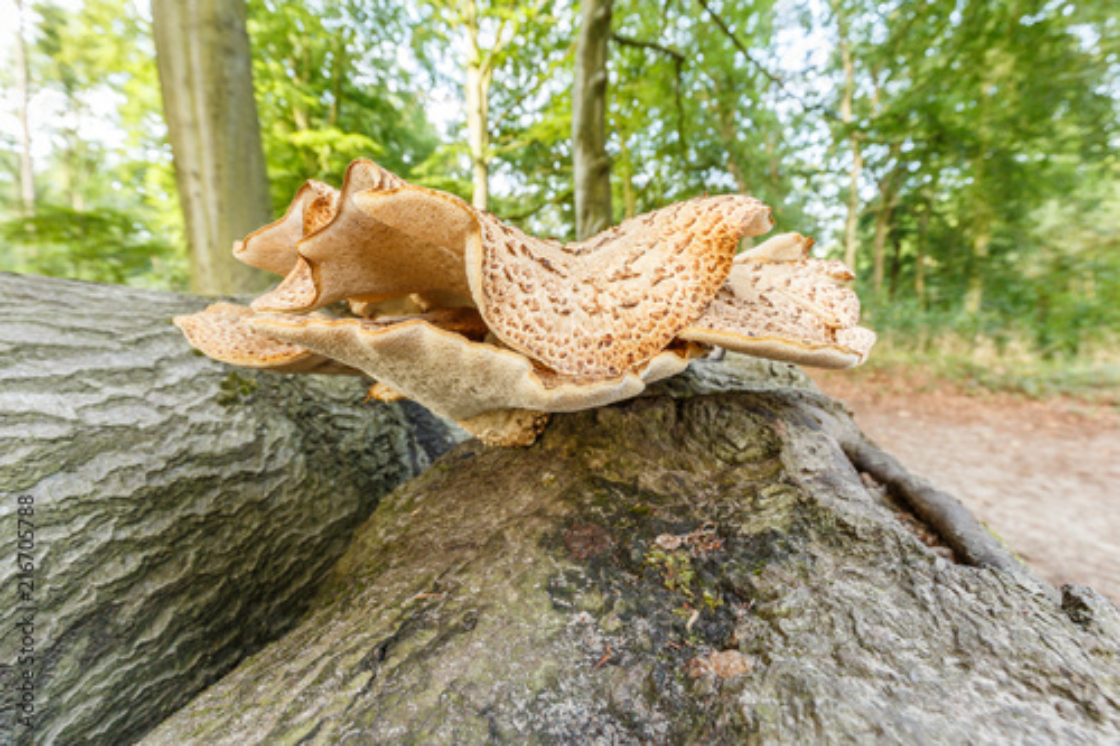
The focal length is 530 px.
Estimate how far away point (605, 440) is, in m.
0.406
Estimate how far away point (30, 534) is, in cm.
34.4
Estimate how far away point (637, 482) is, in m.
0.376
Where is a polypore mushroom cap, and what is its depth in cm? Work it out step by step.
Location: (527, 272)
Endpoints: (303, 258), (720, 285)
Apparent size = sqrt((720 - 303)**2 + (285 - 258)**2) = 418 px
Physical size ~ 25.9 cm
Depth = focal length * physical size / apparent size = 530 * 25.9 / 418 = 32.8 cm
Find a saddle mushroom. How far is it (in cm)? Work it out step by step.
Location: (525, 303)
Endpoints: (182, 316), (854, 303)
Apparent size = sqrt((854 - 182)**2 + (316 - 303)**2) = 672 px
Physical size ~ 42.1 cm
Depth = focal length * physical size / apparent size = 530 * 42.1 / 672 = 33.2 cm
